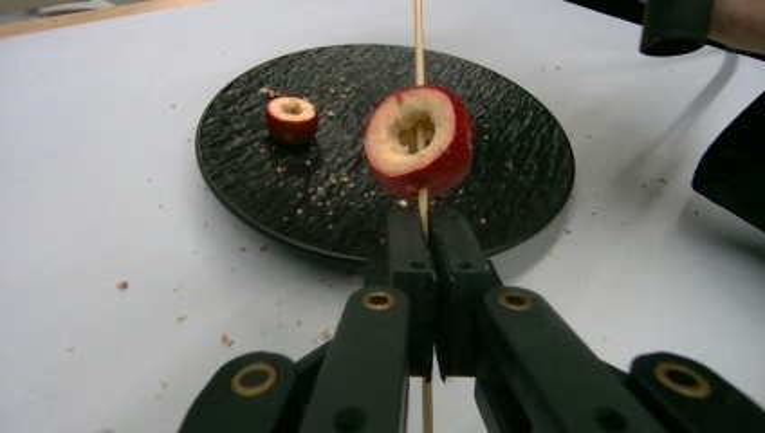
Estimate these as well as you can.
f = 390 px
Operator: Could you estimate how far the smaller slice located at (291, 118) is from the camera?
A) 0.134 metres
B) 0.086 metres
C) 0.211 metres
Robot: C) 0.211 metres
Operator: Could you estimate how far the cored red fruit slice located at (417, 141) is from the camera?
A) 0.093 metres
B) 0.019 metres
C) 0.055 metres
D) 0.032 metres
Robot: A) 0.093 metres
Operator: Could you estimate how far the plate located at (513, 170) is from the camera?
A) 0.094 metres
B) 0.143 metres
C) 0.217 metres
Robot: C) 0.217 metres
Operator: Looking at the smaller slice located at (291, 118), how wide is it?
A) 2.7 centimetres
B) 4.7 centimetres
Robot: A) 2.7 centimetres
